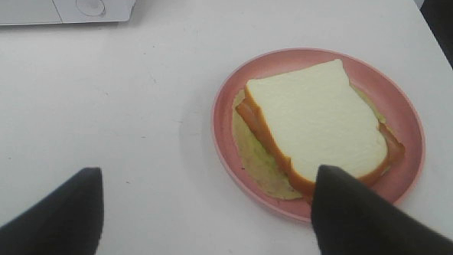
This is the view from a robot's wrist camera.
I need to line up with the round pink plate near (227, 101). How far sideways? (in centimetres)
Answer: Just about 2.7 centimetres to the right.
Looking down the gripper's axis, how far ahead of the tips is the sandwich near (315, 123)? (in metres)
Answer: 0.221 metres or so.
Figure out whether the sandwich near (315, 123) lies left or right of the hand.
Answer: Right, that's it.
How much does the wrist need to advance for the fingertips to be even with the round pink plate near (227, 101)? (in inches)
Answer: 11.2 inches or so.
